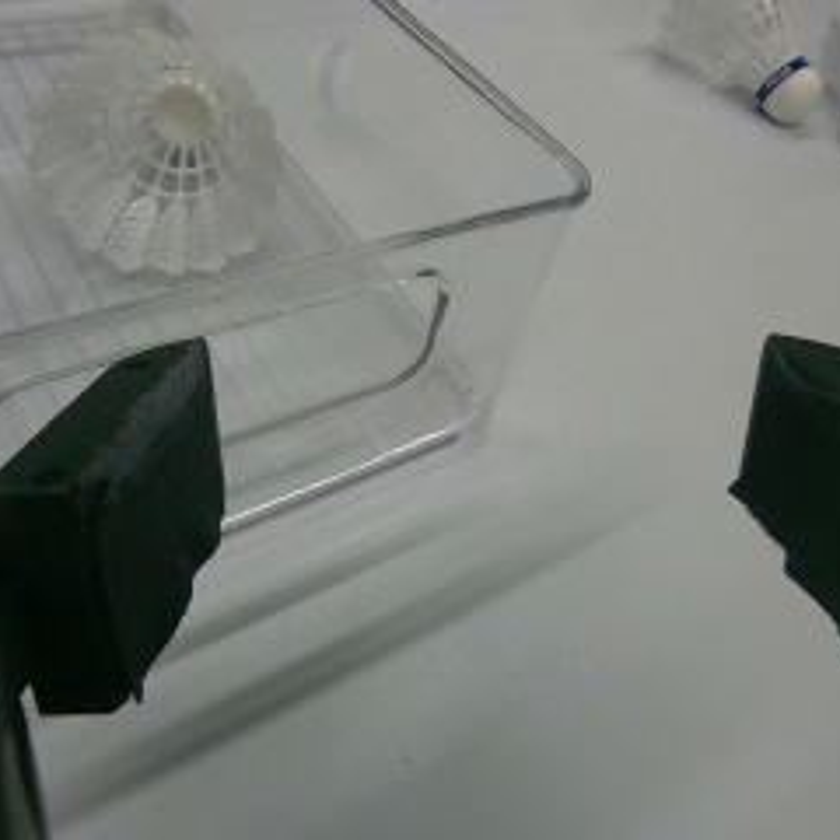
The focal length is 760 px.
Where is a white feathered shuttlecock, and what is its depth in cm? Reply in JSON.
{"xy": [155, 159], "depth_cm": 23.7}
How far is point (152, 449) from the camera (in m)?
0.082
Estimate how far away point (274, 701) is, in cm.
15.3
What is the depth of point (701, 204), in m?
0.306
